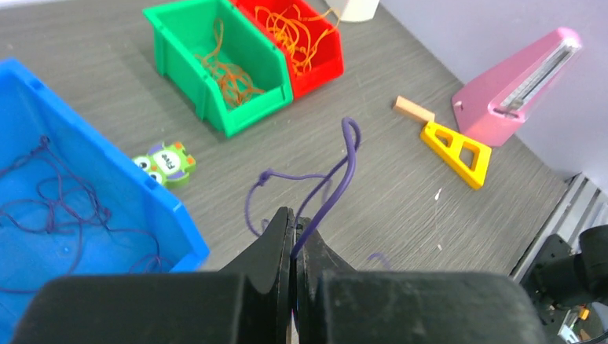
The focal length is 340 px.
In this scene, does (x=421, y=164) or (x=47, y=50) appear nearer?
(x=47, y=50)

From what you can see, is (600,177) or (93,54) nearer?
(93,54)

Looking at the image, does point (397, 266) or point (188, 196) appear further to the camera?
point (397, 266)

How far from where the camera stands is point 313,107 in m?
0.539

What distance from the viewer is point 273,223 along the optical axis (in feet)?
0.404

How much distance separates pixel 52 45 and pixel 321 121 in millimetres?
380

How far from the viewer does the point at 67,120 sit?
11.09 inches

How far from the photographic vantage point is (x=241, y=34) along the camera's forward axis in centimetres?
48.2

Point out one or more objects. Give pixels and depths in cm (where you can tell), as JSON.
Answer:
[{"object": "dark purple cable", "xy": [326, 182]}, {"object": "pink metronome", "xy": [518, 84], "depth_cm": 54.6}]

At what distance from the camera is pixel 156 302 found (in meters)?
0.032

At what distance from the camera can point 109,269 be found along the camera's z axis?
33.0 cm

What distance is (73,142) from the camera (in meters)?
0.311

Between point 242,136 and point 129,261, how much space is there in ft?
0.690

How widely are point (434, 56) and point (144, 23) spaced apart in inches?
22.25

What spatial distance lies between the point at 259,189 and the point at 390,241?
18.9cm

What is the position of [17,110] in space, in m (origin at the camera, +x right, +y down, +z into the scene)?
(-0.269, -0.058, 0.315)

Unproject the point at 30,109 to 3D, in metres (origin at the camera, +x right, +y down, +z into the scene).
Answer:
(-0.264, -0.060, 0.323)

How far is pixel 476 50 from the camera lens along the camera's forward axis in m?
0.721
